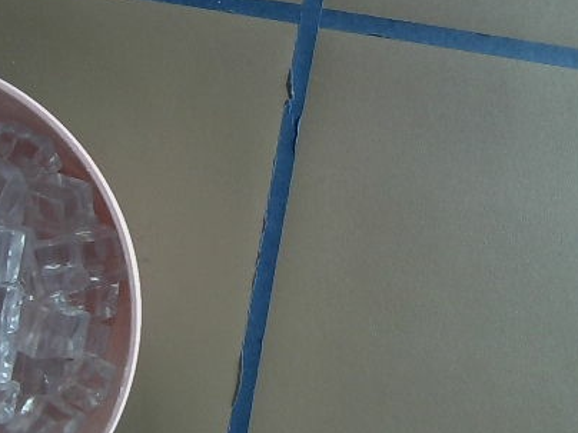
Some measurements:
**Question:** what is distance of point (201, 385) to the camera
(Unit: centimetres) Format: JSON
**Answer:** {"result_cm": 34.5}

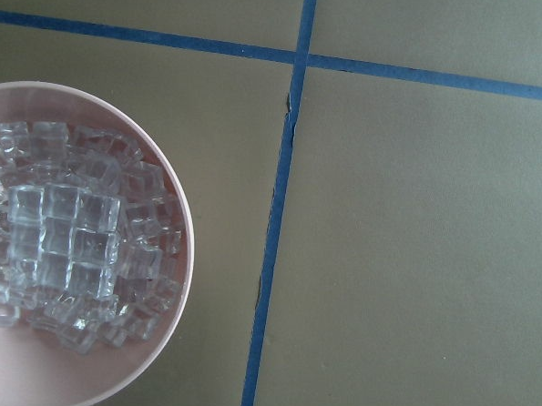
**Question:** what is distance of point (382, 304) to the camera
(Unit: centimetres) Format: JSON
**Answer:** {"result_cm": 34.4}

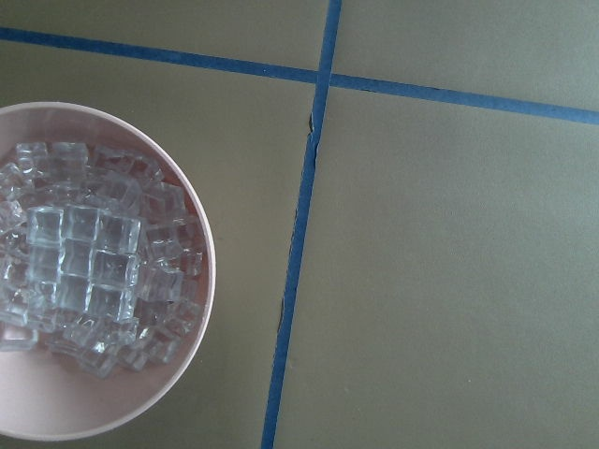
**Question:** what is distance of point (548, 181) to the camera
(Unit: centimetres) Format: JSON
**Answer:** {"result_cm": 34.5}

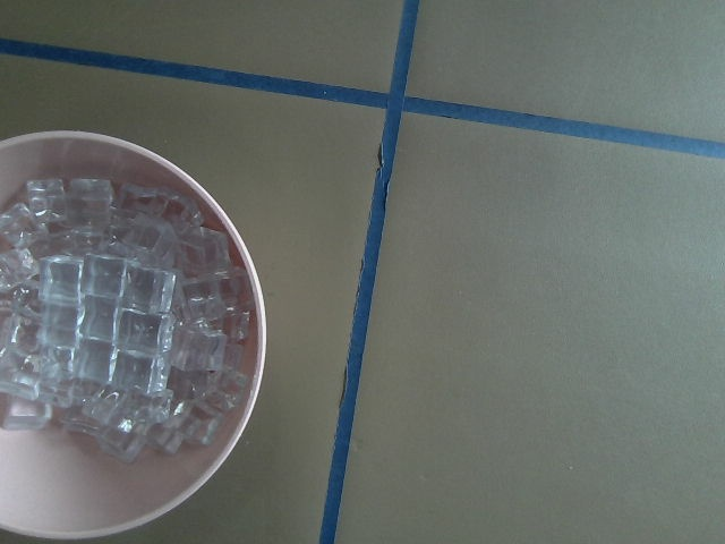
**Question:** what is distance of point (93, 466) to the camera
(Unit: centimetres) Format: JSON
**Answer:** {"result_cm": 31.0}

